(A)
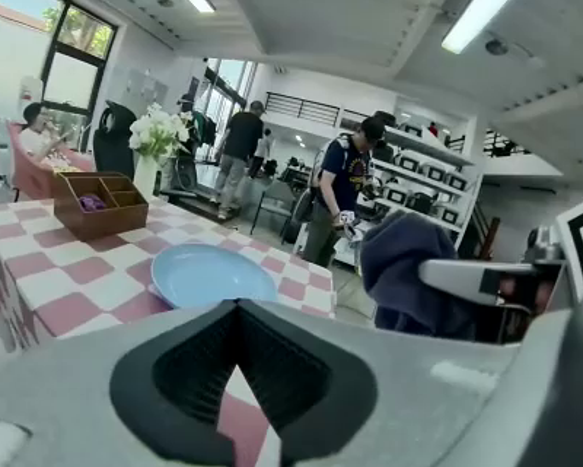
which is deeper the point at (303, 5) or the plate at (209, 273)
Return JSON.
{"estimate": "point at (303, 5)"}
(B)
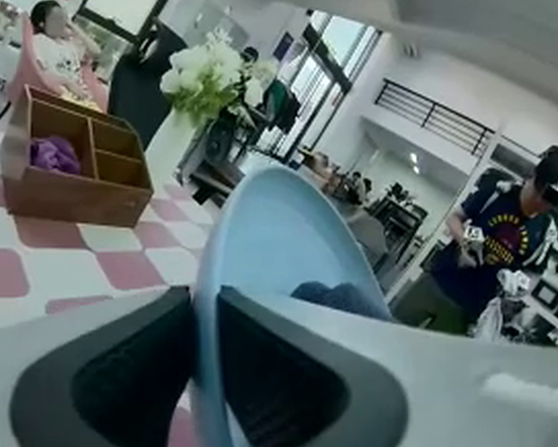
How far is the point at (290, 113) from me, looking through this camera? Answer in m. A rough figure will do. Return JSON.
{"estimate_m": 5.1}
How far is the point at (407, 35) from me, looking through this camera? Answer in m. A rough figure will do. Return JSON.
{"estimate_m": 2.9}
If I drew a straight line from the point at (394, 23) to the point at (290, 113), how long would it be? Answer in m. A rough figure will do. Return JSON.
{"estimate_m": 2.5}
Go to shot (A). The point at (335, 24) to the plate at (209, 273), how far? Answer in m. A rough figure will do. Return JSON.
{"estimate_m": 3.0}
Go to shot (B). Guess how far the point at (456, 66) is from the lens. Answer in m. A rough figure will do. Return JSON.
{"estimate_m": 4.6}
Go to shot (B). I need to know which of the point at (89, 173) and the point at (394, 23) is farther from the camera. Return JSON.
{"estimate": "point at (394, 23)"}
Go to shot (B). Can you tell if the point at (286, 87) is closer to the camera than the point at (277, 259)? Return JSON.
{"estimate": false}
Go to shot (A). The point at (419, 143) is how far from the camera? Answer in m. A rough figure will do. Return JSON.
{"estimate_m": 2.6}
